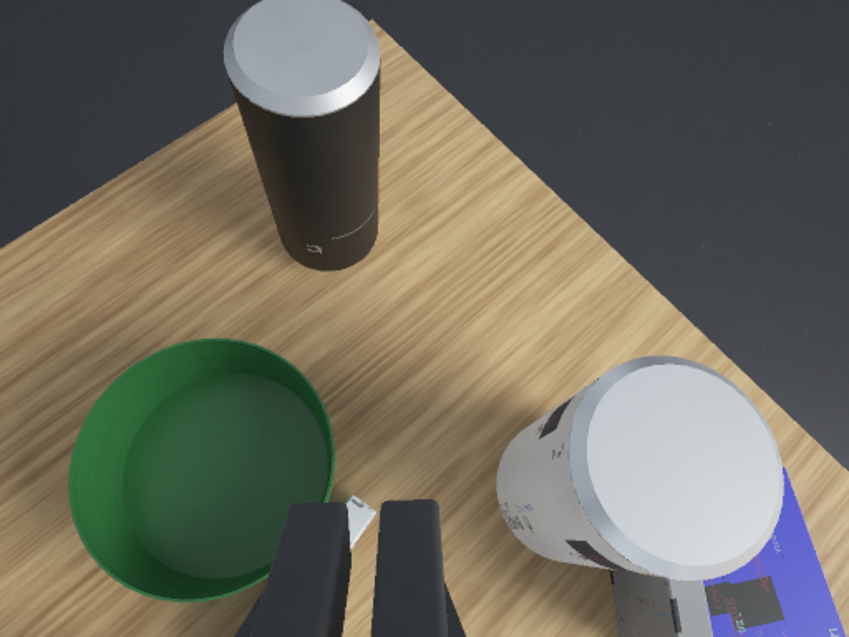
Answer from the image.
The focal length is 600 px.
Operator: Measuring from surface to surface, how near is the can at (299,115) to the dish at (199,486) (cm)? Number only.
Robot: 5.6
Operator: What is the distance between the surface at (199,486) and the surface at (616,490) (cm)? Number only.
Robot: 18.9
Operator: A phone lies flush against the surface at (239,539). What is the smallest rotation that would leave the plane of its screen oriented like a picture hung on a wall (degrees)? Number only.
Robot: 90
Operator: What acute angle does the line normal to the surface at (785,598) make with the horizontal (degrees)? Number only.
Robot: 90
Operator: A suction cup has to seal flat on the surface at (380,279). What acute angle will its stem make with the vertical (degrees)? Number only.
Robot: 0
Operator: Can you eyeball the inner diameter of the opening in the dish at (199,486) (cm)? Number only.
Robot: 10.1
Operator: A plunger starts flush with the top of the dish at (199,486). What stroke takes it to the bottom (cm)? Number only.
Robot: 3.8
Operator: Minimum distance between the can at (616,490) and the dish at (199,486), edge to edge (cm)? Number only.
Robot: 7.4
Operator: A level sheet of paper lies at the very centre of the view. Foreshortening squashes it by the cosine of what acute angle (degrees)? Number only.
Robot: 20
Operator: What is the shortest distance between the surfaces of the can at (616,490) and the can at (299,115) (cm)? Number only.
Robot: 12.0
